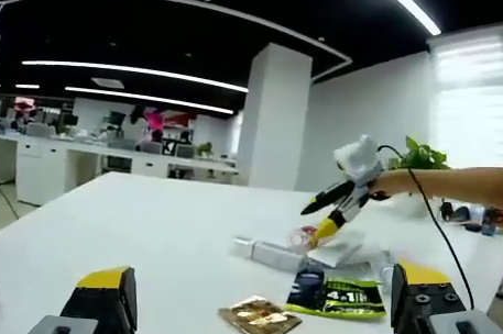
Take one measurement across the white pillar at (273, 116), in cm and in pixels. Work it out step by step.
True size ≈ 94.5 cm
Endpoints: (243, 112), (305, 121)
Size in pixels = √((305 − 243)² + (121 − 112)²) = 63 px
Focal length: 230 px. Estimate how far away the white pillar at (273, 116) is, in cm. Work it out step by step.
Distance = focal length × true size / size in pixels = 230 × 94.5 / 63 = 345.0 cm
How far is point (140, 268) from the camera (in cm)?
24.9
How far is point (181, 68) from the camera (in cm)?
424.9
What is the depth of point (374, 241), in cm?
50.6
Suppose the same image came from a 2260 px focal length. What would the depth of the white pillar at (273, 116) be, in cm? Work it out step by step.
Distance = focal length × true size / size in pixels = 2260 × 94.5 / 63 = 3390.0 cm
